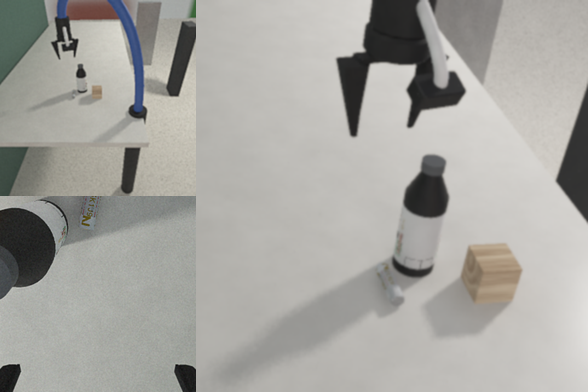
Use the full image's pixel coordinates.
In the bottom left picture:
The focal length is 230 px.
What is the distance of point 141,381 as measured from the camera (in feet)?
1.221

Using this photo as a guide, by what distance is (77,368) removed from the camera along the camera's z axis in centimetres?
35.8

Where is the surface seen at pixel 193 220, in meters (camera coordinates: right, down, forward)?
(0.110, -0.084, 0.262)

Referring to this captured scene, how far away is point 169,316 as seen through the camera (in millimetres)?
318

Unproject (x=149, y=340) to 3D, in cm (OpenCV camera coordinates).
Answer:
(7.7, 6.8, 33.5)

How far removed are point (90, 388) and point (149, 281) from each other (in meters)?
0.209

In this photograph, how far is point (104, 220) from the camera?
0.853ft

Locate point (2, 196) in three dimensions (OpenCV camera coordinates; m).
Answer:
(-0.106, -0.108, 0.247)

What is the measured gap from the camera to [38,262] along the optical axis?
0.149 m

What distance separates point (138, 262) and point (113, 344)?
0.130m

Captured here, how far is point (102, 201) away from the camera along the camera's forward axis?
9.89 inches

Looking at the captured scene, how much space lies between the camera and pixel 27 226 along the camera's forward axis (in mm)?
145

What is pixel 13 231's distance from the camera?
0.136 meters

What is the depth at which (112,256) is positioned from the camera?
0.915ft
